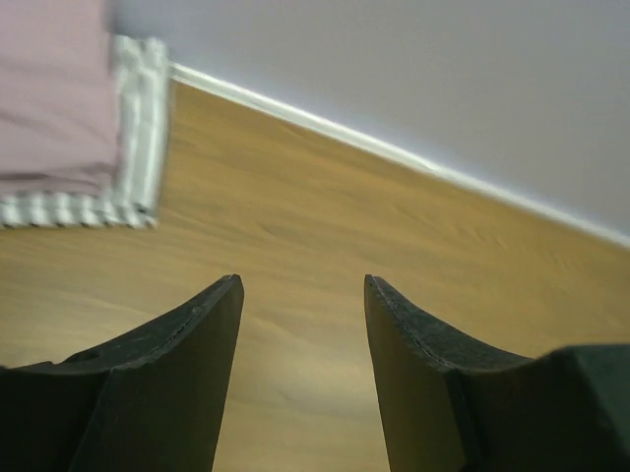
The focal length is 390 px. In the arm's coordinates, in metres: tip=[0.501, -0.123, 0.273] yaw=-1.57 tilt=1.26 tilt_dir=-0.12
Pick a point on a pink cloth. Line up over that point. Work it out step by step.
Pink cloth: at (57, 93)
Going straight down, the gripper lands at: (218, 343)
Gap right in the picture ≈ -0.173 m
Gap up in the picture ≈ 0.220 m
Picture right, in the arm's axes = (cos(yaw), sin(yaw)) = (cos(-1.57), sin(-1.57)) = (0.001, -1.000)
Picture up, in the arm's axes = (-sin(yaw), cos(yaw)) = (1.000, 0.001)
Move = gap right * picture right + gap up * picture up = -0.173 * (0.001, -1.000) + 0.220 * (1.000, 0.001) = (0.220, 0.173) m
Target = tip + move = (0.501, -0.123) + (0.220, 0.173) = (0.721, 0.050) m
Length of the move = sqrt(0.220^2 + 0.173^2) = 0.280 m
Lined up to begin with (within 0.02 m)? 0.280 >= 0.02, so no
